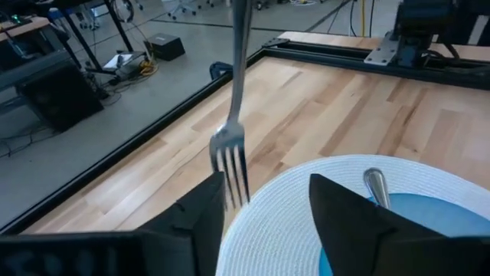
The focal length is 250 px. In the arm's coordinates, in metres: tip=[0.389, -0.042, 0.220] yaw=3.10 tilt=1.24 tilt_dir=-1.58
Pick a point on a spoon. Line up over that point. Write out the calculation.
Spoon: at (375, 184)
Where the gripper would land: below the image
Gap right in the image ≈ 0.108 m
Gap up in the image ≈ 0.092 m
Image right, in the arm's axes = (cos(yaw), sin(yaw)) = (cos(3.10), sin(3.10)) = (-0.999, 0.042)
Image up, in the arm's axes = (-sin(yaw), cos(yaw)) = (-0.042, -0.999)
Move = gap right × image right + gap up × image up = 0.108 × (-0.999, 0.042) + 0.092 × (-0.042, -0.999) = (-0.112, -0.087) m
Goal = tip + move = (0.389, -0.042) + (-0.112, -0.087) = (0.277, -0.129) m
Length of the move = √((-0.112)² + (-0.087)²) = 0.142 m
Lined up before moving (within 0.02 m)? 0.142 ≥ 0.02, so no
